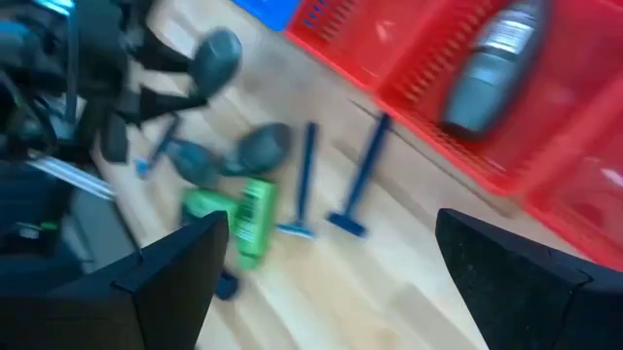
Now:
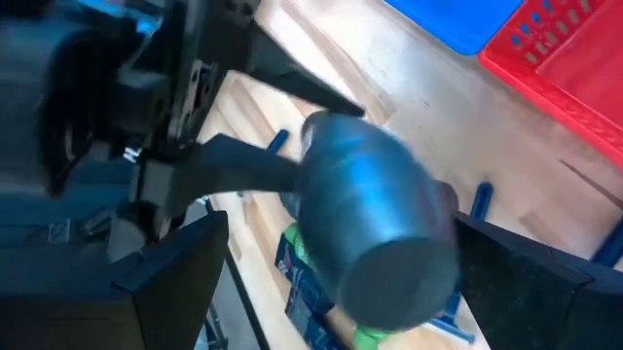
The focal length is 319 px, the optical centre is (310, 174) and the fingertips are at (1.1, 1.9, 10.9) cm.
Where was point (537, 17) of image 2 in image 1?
[317, 8]
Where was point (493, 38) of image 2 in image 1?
[292, 20]
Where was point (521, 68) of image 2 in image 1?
[315, 40]
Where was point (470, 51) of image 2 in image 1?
[278, 27]
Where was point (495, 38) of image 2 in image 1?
[294, 20]
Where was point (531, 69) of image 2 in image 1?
[325, 43]
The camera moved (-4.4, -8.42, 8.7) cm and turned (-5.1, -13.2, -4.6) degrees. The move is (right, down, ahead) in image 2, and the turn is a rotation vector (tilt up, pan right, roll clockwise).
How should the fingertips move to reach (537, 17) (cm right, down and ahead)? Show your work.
Same point in image 1: (317, 8)
Lens distortion: small
Corrected for the turn = (317, 8) rotated by (5.1, 13.2, 4.6) degrees = (411, -33)
Parallax in x = 411 - 537 = -126 px
Pixels from centre = 411 - 310 = 101 px
Depth = (focal length · move right - pixels from centre · move ahead) / parallax = (319 · (-4.4) - 101 · 8.7) / (-126) = (-1403.6 - 878.7) / (-126) = -2282.3 / (-126) = 18.1 cm
Right of the camera ≈ 13.1 cm
Down from the camera ≈ -9.1 cm
From the fingertips = (right, down, depth) - fingertips = (13.1, -9.1, 18.1) - (1.1, 1.9, 10.9) = (12.0, -11.0, 7.2) cm
Between the fingers? no
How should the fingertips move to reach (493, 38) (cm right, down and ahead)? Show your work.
Same point in image 1: (292, 20)
Lens distortion: small
Corrected for the turn = (292, 20) rotated by (5.1, 13.2, 4.6) degrees = (382, -18)
Parallax in x = 382 - 493 = -111 px
Pixels from centre = 382 - 310 = 72 px
Depth = (focal length · move right - pixels from centre · move ahead) / parallax = (319 · (-4.4) - 72 · 8.7) / (-111) = (-1403.6 - 626.4) / (-111) = -2030 / (-111) = 18.3 cm
Right of the camera = (x - centre x) · depth / focal length = (493 - 310) · 18.3 / 319 = 10.5 cm
Down from the camera = (y - centre y) · depth / focal length = (38 - 174) · 18.3 / 319 = -7.8 cm
From the fingertips = (right, down, depth) - fingertips = (10.5, -7.8, 18.3) - (1.1, 1.9, 10.9) = (9.4, -9.7, 7.4) cm
Between the fingers? no
